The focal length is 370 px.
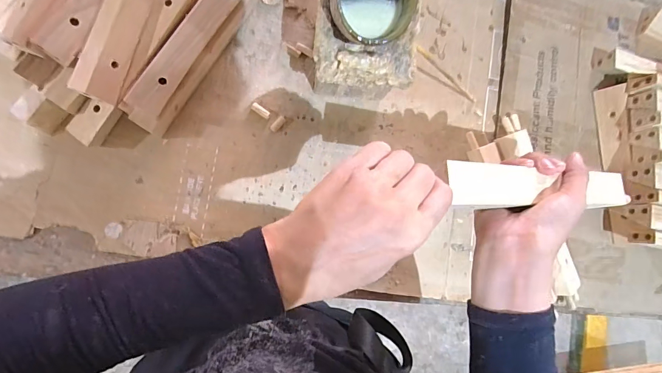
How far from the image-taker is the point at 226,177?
0.504 metres

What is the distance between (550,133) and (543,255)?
0.375m

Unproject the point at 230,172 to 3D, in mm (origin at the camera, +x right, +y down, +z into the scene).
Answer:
(-138, -19, 506)

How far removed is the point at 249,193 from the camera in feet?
1.666

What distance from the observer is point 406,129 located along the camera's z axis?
554mm

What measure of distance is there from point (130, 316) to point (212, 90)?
0.372 meters

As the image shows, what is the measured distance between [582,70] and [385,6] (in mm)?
413

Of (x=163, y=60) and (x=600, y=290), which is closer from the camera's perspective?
(x=163, y=60)

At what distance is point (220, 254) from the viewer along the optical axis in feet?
0.749

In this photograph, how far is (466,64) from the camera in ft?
1.887

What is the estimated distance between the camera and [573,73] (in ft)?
1.952

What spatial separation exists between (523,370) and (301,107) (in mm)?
403

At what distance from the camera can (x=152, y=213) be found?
1.596 feet

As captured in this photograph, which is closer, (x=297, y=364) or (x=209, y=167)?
(x=297, y=364)

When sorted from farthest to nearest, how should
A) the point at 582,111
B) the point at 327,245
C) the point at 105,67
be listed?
the point at 582,111, the point at 105,67, the point at 327,245

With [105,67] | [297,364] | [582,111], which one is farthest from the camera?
[582,111]

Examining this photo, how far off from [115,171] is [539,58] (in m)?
0.650

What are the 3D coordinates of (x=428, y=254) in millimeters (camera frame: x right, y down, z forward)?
(145, 101, 545)

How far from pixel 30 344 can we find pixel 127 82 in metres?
0.342

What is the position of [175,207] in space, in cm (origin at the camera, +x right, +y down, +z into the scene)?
(-20.9, 2.8, 49.3)

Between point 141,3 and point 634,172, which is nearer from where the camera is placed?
point 141,3

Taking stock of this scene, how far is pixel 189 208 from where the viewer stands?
0.496m

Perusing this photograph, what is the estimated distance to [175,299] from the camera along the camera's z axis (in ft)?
0.702
